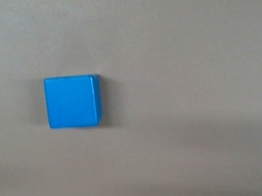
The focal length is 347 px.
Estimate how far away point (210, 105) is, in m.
0.388
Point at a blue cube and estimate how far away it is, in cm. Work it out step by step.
Position in the image: (72, 101)
Opposite edges: (71, 76), (75, 127)
Size in pixels = sqrt((75 - 71)^2 + (127 - 76)^2) = 51 px
Real size ≈ 5.0 cm
Distance = focal length * real size / size in pixels = 347 * 5.0 / 51 = 34.0 cm
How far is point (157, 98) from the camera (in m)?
0.385
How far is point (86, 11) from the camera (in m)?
0.364
